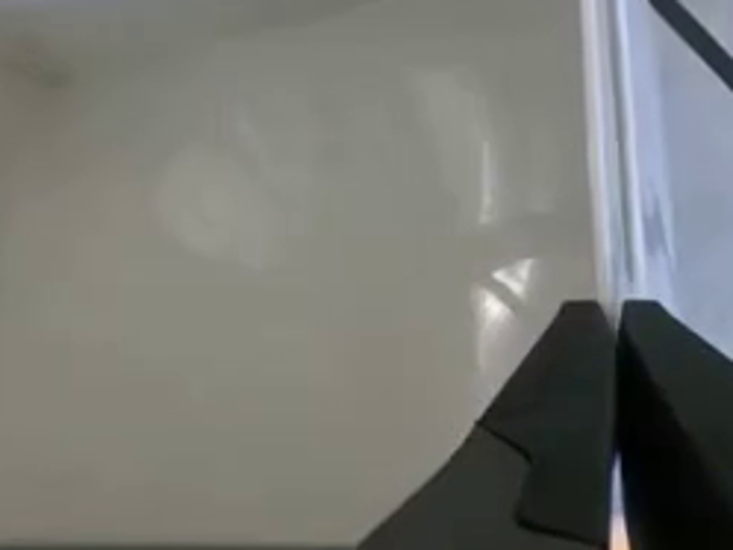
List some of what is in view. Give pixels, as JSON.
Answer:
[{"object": "basket", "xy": [145, 230]}]

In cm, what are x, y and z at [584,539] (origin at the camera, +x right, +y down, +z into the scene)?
(1.4, 1.6, 5.9)

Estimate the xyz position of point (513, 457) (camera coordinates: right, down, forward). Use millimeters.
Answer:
(11, 13, 71)

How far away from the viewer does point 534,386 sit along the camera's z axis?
3.28 inches

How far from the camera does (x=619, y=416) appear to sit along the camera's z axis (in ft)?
0.297

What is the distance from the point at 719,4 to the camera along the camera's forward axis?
1.659 m

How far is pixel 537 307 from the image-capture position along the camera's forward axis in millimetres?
168

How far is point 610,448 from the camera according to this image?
0.231 feet

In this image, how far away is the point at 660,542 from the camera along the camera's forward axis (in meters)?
0.078

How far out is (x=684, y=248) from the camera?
55.66 inches

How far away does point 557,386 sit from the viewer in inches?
3.26

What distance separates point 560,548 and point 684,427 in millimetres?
20
